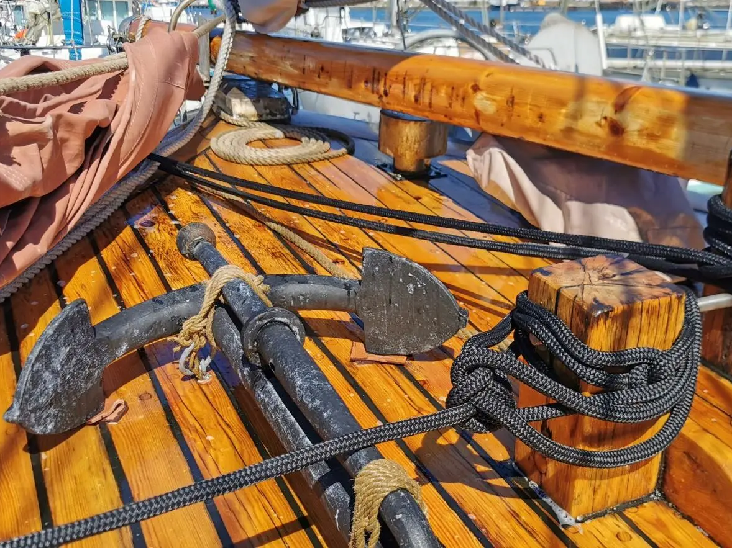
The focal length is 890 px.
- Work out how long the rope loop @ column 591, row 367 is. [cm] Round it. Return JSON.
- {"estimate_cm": 21}
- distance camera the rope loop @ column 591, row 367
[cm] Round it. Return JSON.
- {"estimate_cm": 76}
